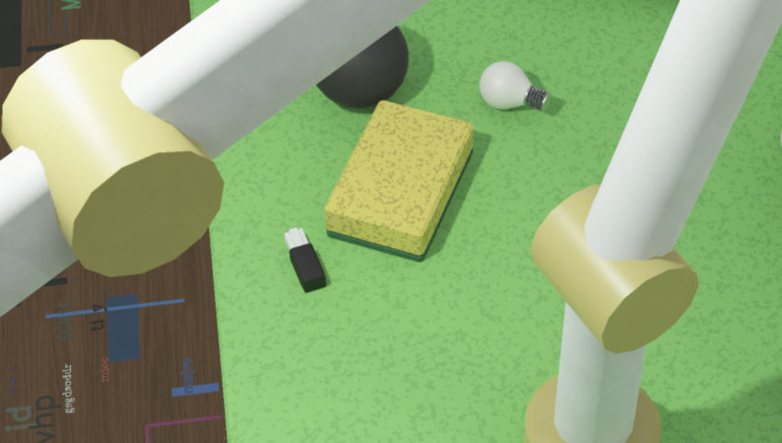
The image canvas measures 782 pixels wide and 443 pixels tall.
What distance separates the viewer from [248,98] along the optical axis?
23.07 inches

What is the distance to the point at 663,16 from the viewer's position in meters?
1.202

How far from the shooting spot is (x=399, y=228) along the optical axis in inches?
41.22

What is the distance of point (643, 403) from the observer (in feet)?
3.127

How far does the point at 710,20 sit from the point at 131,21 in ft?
4.990

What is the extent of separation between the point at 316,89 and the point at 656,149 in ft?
1.411

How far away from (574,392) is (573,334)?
0.047 metres

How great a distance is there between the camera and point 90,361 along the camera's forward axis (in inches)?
72.03

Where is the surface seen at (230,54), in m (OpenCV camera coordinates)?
(-0.055, -0.057, 0.582)

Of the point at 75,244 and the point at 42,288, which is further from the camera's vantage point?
the point at 42,288

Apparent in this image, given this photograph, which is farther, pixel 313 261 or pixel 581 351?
pixel 313 261

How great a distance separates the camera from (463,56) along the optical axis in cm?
118.0

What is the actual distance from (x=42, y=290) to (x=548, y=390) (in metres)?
1.046

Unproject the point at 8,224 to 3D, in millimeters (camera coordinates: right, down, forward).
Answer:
(-129, 1, 579)

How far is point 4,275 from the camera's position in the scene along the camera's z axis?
583 millimetres

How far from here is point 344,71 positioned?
3.620 feet
